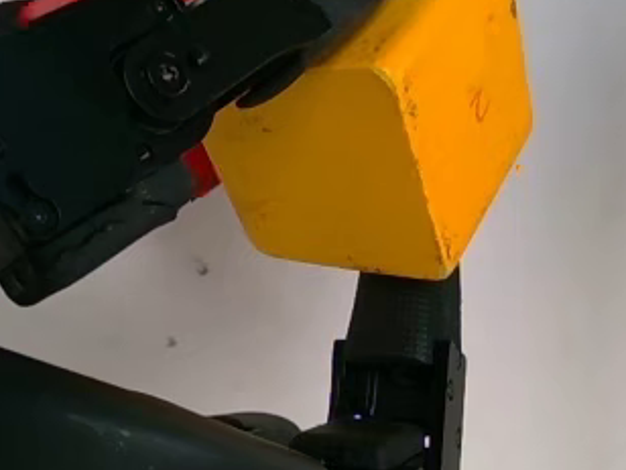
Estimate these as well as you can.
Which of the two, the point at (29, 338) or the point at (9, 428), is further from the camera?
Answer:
The point at (29, 338) is the farther one.
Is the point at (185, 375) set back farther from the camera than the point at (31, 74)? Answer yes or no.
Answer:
yes
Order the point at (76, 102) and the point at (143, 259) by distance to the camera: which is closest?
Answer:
The nearer one is the point at (76, 102).
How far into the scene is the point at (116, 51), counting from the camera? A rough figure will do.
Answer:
Maybe 9 cm.
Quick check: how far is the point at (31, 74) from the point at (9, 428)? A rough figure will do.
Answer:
About 4 cm apart.
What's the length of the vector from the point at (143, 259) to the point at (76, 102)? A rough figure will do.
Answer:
Roughly 17 cm.
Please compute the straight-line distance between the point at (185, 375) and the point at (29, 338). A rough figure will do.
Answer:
That's roughly 6 cm.
